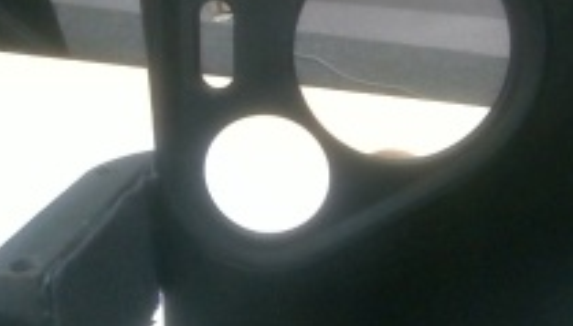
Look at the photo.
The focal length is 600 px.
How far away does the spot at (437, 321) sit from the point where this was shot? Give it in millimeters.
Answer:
88 mm.
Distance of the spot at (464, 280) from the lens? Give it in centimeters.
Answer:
9 cm.
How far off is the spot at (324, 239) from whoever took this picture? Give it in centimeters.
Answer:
9 cm.
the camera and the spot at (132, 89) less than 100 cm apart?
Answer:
Yep.
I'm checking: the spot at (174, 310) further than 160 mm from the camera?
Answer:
Nope.
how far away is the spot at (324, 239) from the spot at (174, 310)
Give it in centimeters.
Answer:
3 cm.
